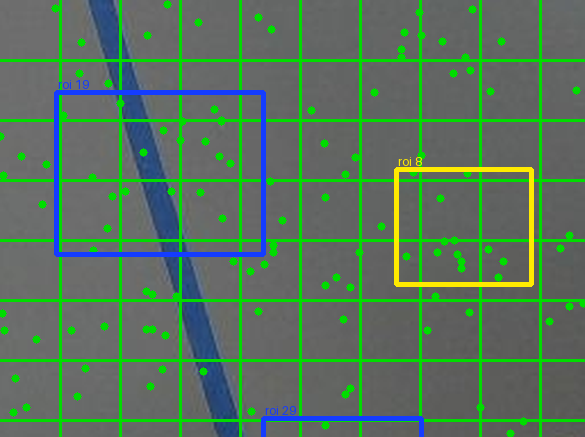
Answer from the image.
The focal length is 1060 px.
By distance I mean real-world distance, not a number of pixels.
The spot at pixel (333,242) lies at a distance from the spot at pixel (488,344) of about 0.072 m.
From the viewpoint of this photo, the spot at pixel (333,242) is 0.427 m away.
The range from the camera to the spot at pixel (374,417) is 0.420 m.
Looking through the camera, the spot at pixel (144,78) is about 0.427 m away.
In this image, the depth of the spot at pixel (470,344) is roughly 0.427 m.
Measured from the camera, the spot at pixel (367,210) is 0.430 m away.
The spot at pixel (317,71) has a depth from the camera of 0.435 m.
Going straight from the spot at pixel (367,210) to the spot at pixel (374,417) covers 0.082 m.
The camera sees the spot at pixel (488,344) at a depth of 0.428 m.
